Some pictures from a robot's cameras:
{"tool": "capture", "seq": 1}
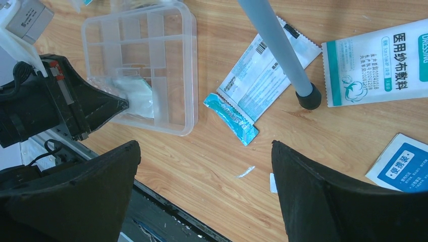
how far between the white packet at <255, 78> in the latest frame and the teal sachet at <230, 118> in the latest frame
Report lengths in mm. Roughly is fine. 55
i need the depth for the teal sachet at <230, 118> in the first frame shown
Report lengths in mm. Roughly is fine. 256
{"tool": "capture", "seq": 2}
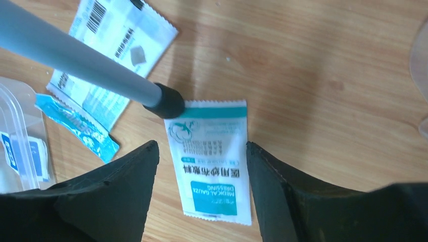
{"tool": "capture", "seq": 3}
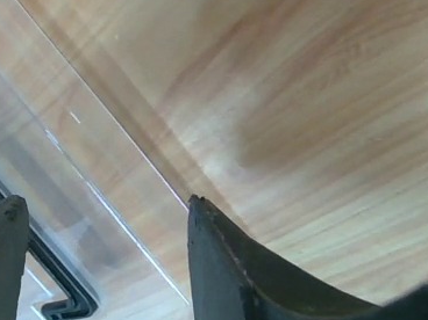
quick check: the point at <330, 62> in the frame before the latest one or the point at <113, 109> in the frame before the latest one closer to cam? point at <330, 62> in the frame before the latest one
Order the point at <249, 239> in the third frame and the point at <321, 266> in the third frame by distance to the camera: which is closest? point at <249, 239> in the third frame
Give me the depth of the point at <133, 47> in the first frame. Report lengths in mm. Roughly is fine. 318
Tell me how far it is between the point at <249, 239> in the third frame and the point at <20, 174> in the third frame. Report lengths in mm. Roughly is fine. 130
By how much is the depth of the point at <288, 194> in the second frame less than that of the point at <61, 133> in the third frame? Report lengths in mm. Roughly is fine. 107
